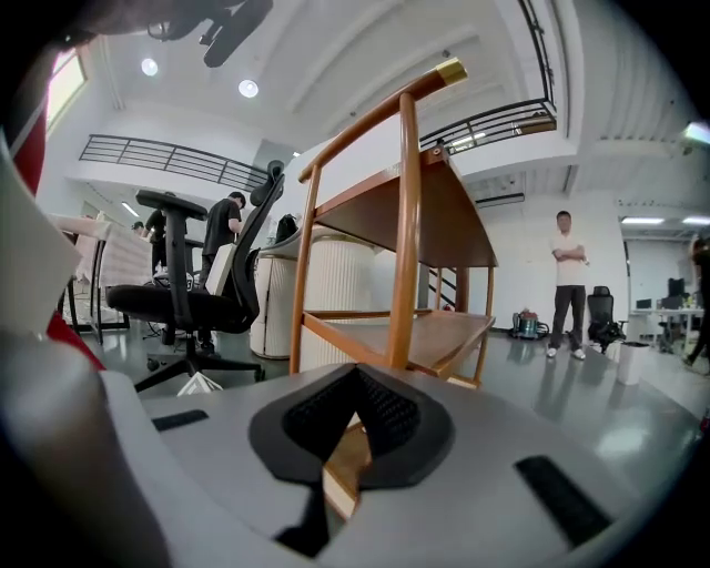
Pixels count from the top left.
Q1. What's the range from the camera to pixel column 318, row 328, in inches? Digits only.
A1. 10.2

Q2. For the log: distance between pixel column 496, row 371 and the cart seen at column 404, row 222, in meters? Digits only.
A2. 1.490

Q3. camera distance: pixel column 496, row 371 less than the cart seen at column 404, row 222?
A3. Nope

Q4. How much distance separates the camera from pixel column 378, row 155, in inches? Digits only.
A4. 44.7

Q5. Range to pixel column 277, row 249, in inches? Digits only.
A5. 35.8

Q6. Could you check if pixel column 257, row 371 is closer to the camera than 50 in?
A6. Yep

